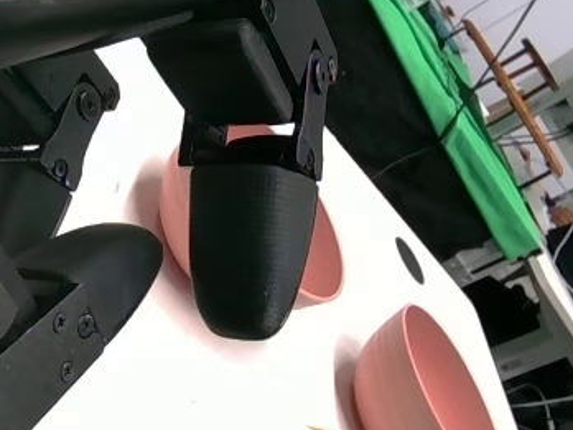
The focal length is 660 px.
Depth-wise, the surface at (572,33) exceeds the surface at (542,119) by 1.8 ft.
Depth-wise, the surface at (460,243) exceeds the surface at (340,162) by 1.7 ft.
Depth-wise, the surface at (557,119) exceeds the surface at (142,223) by 4.6 ft.
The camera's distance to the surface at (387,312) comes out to 2.0 ft.
